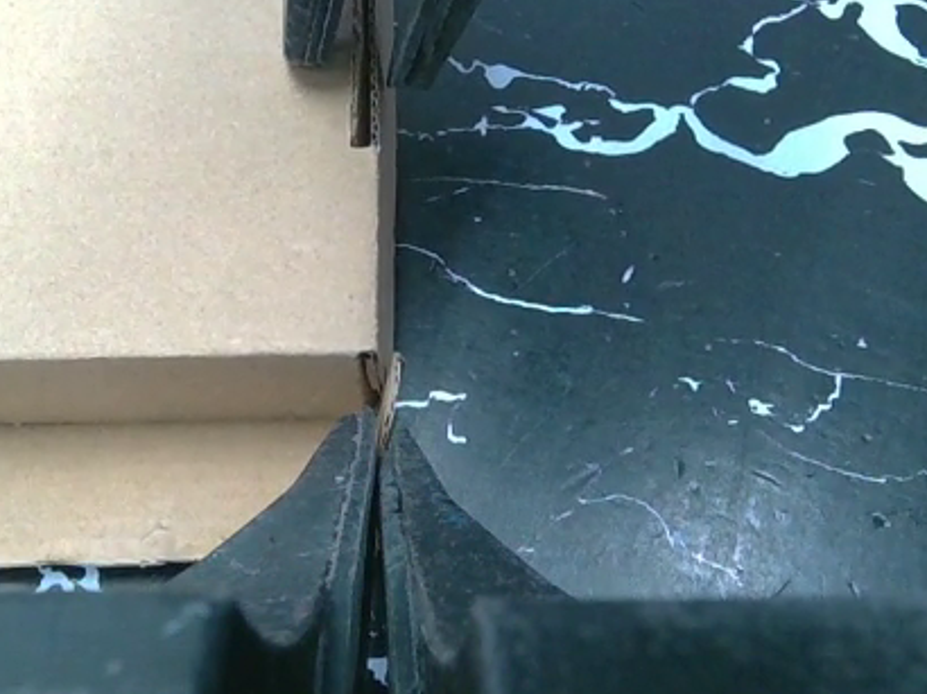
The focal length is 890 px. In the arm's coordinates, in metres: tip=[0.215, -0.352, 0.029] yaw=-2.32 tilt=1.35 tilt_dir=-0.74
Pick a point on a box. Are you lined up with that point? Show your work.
Box: pixel (37, 252)
Going straight down, the gripper lands at: (377, 478)
Gap right in the image ≈ -0.058 m
Gap up in the image ≈ 0.028 m
Image right, in the arm's axes = (cos(yaw), sin(yaw)) = (cos(-2.32), sin(-2.32)) = (-0.681, -0.732)
Image up, in the arm's axes = (-sin(yaw), cos(yaw)) = (0.732, -0.681)
Move = gap right × image right + gap up × image up = -0.058 × (-0.681, -0.732) + 0.028 × (0.732, -0.681) = (0.060, 0.023) m
Target = tip + move = (0.215, -0.352) + (0.060, 0.023) = (0.275, -0.329) m
Distance to move = √(0.060² + 0.023²) = 0.064 m
Lined up (within 0.02 m)? 0.064 ≥ 0.02, so no
